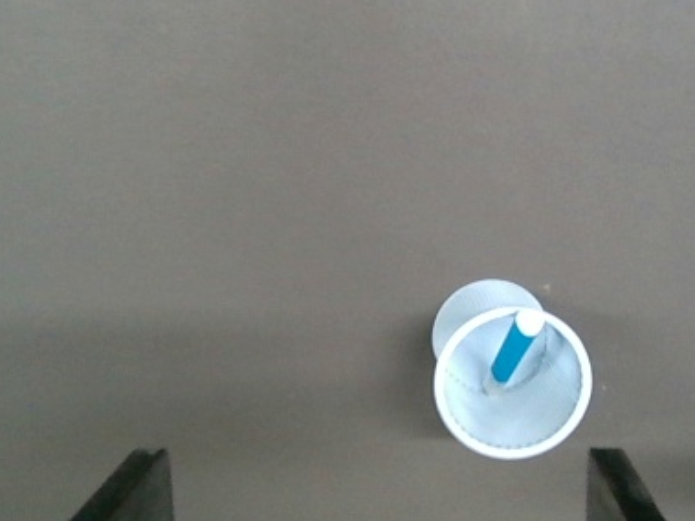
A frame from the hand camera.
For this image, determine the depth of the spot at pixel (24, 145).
About 0.486 metres
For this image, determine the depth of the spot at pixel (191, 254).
About 0.494 metres
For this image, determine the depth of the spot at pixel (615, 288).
About 0.484 metres
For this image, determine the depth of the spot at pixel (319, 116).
About 0.472 metres
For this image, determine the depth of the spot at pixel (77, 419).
About 0.521 metres
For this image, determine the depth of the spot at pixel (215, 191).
About 0.485 metres
